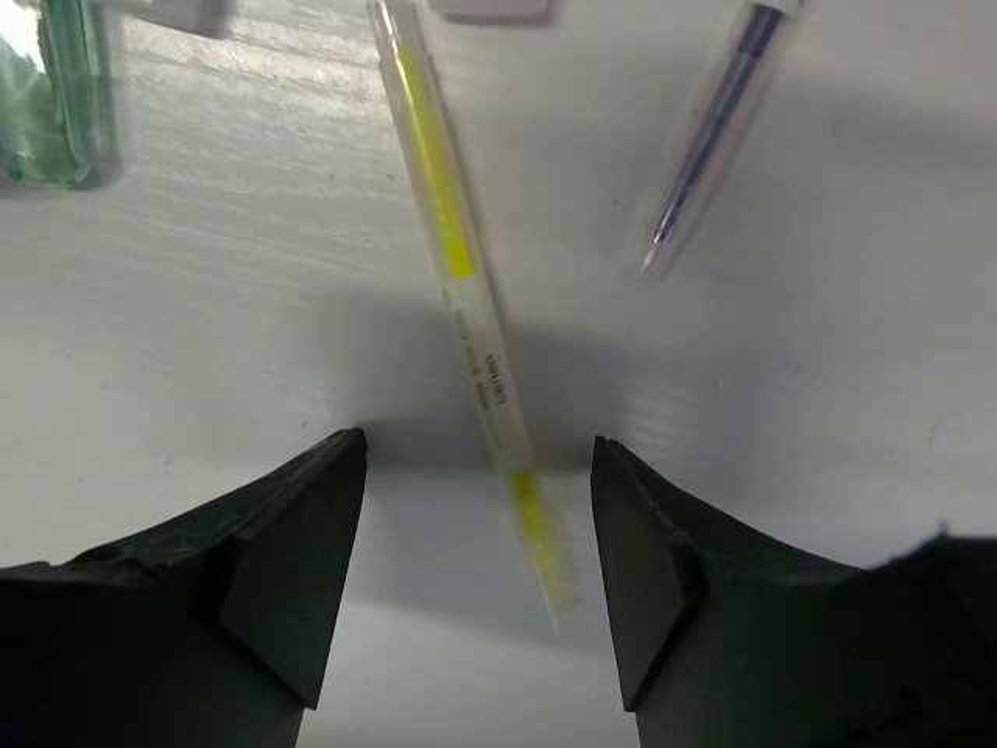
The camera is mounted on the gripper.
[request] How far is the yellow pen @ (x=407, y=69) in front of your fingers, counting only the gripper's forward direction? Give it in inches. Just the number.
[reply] 1.6
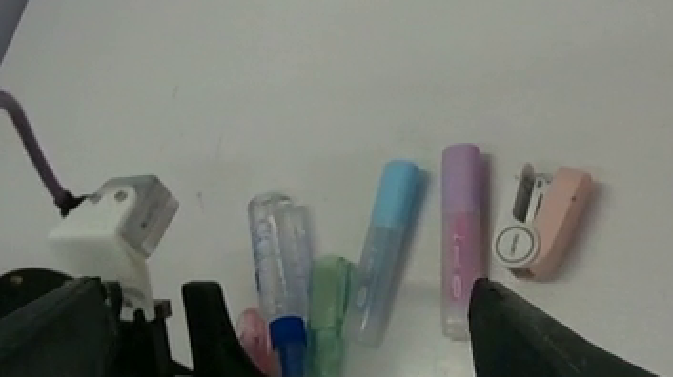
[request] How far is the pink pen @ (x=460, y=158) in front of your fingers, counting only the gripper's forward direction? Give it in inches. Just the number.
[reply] 9.0
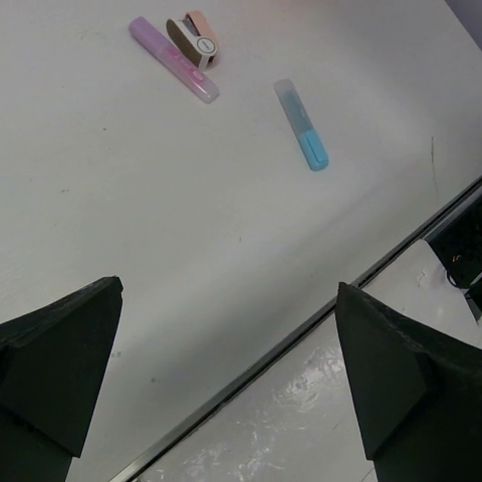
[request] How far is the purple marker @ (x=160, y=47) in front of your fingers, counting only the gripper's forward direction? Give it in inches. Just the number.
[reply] 14.0
